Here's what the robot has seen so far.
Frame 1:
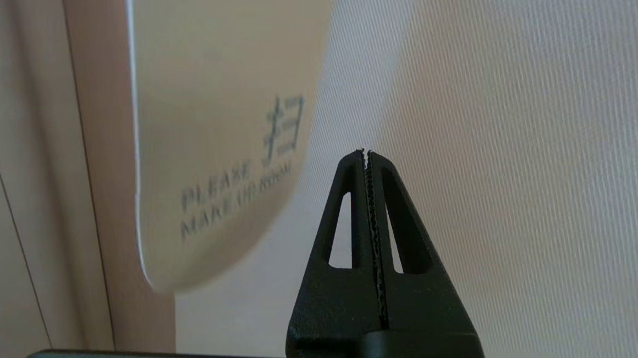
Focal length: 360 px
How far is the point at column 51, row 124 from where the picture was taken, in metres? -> Approx. 0.495 meters
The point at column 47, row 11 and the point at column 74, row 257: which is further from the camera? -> The point at column 74, row 257
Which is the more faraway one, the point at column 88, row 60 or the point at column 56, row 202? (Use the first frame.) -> The point at column 56, row 202
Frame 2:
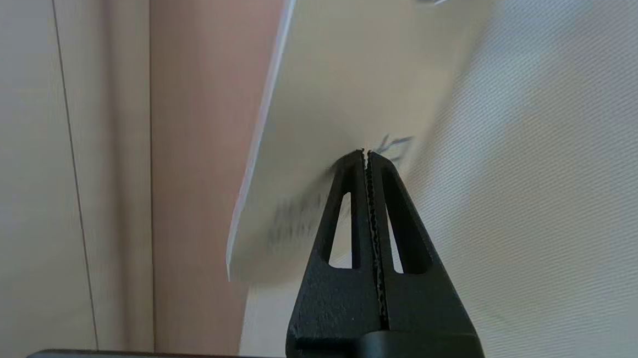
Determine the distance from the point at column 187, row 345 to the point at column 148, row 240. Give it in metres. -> Approx. 0.190 meters
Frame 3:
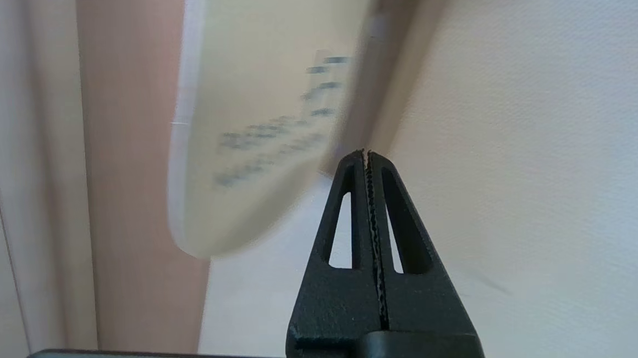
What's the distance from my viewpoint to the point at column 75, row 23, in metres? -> Approx. 0.417 meters
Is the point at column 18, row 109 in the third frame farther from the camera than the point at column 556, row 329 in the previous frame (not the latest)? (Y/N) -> Y
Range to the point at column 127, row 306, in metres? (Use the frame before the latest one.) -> Approx. 0.614 meters
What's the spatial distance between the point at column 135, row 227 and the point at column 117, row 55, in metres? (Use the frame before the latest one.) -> Approx. 0.262 meters
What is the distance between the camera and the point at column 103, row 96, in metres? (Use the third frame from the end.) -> Approx. 0.450 meters
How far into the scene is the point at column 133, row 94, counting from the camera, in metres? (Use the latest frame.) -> Approx. 0.382 meters
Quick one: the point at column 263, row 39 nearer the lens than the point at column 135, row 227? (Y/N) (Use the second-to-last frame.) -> Y
